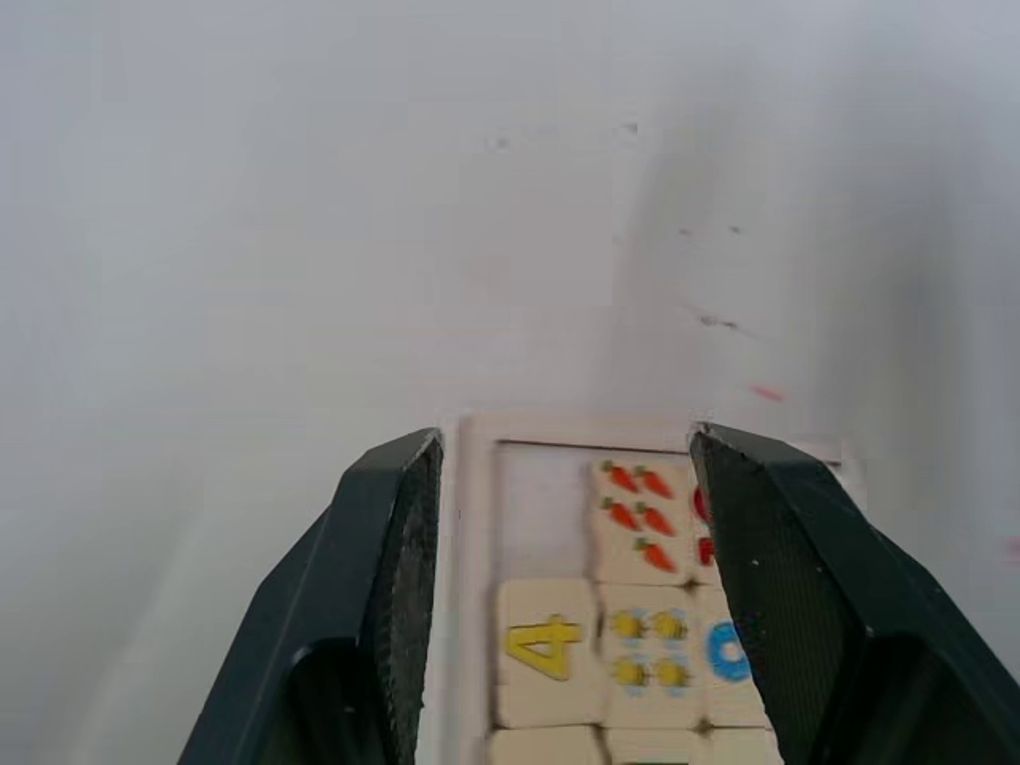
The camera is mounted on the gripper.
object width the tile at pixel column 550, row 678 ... 2.6cm
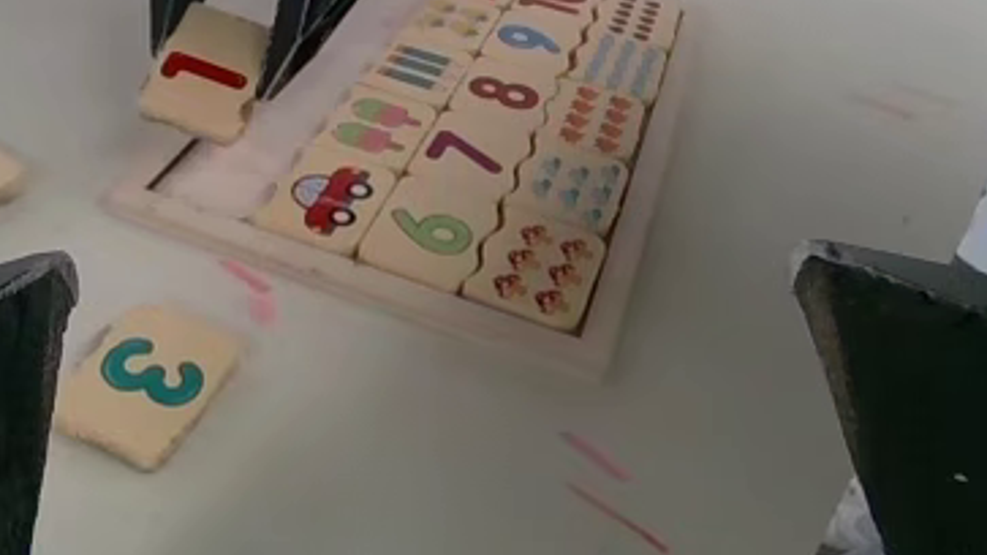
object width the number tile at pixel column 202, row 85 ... 2.5cm
